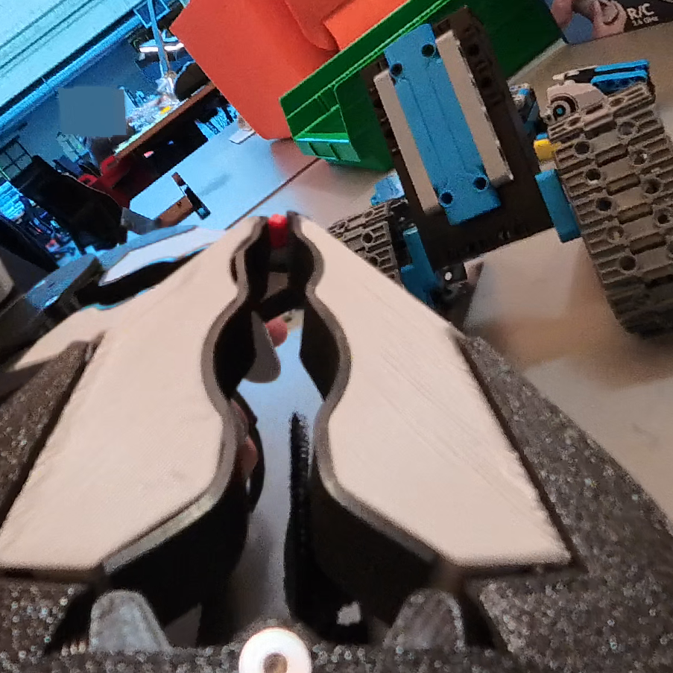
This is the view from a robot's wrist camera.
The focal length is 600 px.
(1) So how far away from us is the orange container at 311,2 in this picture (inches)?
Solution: It's about 27.9 in away.
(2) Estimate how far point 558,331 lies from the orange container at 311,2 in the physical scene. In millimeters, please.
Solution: Best guess: 604 mm.
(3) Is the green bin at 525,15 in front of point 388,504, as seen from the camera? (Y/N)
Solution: N
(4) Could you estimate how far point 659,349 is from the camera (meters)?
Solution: It's roughly 0.249 m from the lens.
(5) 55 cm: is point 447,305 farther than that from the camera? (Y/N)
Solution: N
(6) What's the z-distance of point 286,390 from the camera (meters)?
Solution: Point 286,390 sits about 0.385 m away.
